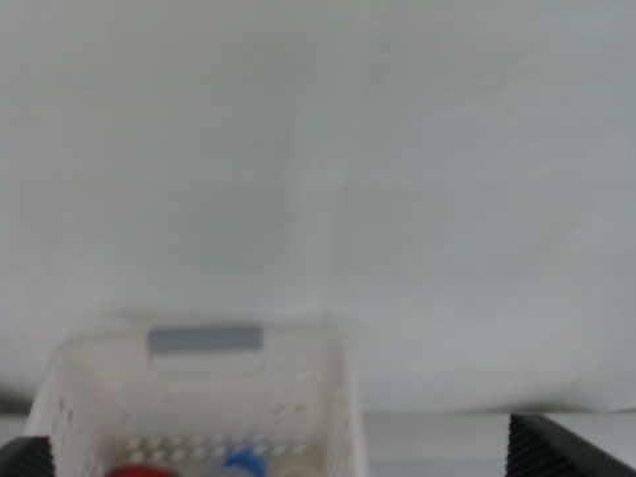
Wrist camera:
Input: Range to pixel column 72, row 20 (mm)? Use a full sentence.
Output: In this image, the depth of pixel column 72, row 20 is roughly 225 mm.
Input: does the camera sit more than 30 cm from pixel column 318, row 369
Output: yep
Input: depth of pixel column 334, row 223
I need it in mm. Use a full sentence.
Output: Seen from the camera, pixel column 334, row 223 lies at a depth of 301 mm.
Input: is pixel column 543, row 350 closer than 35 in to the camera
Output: yep
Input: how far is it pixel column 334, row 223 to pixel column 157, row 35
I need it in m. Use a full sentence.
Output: The direct distance between pixel column 334, row 223 and pixel column 157, row 35 works out to 0.122 m.
